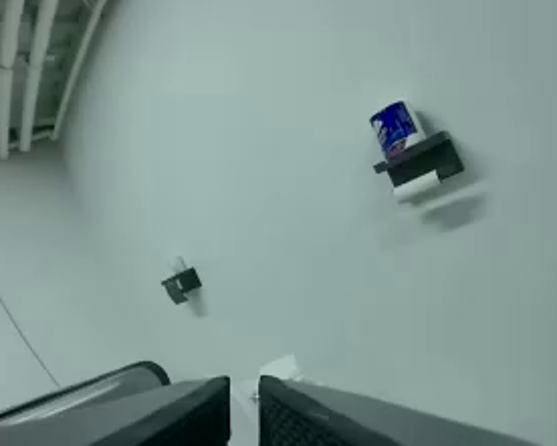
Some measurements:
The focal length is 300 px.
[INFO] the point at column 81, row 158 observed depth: 1.90 metres
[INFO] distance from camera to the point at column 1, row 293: 1.54 metres
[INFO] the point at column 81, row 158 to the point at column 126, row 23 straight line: 1.07 metres
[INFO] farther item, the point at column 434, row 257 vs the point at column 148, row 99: The point at column 148, row 99
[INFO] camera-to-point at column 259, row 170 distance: 1.00 metres
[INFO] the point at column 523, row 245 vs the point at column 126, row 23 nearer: The point at column 523, row 245
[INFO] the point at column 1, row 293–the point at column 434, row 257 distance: 2.40 metres
